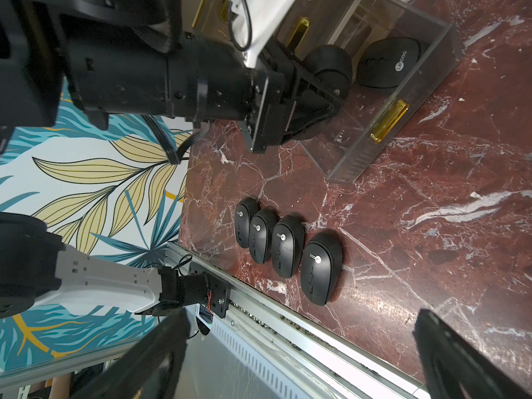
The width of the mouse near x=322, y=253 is 2.3 inches.
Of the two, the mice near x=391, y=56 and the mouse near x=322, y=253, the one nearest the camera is the mice.
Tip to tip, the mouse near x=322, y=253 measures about 3.8 inches.
